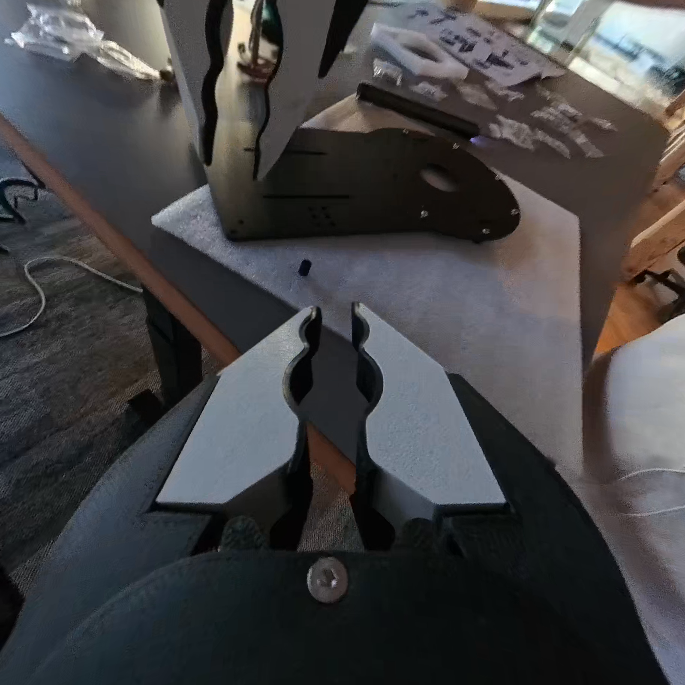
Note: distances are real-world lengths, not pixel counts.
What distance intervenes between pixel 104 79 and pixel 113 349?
1144mm

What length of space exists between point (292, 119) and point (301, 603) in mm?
199

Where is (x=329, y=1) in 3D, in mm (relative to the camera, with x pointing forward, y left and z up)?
(146, 6, 146)

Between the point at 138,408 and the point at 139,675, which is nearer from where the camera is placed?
the point at 139,675

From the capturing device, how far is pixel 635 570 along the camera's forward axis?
165mm

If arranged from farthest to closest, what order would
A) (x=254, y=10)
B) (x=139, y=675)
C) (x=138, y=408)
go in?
(x=138, y=408) > (x=254, y=10) > (x=139, y=675)

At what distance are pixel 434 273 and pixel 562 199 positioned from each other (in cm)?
27.5

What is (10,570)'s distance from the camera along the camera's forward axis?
0.834 meters

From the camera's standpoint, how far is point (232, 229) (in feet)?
0.671

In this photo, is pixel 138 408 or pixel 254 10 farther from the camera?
pixel 138 408

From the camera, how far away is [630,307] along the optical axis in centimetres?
245.0

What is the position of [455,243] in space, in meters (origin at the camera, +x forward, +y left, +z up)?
(0.278, -0.090, 0.080)

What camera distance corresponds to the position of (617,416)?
21.6 centimetres

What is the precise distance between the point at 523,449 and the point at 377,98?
0.410 metres

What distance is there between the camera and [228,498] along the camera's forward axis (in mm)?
65

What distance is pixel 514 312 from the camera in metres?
0.252

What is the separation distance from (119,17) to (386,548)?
19.12 inches

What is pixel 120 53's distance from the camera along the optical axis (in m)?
0.275

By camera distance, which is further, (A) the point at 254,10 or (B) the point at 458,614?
(A) the point at 254,10

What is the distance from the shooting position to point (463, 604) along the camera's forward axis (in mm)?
48

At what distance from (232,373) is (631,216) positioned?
1.826ft

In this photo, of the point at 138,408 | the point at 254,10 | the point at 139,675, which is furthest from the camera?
the point at 138,408

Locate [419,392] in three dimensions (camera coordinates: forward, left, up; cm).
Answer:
(9.0, -2.0, -1.3)
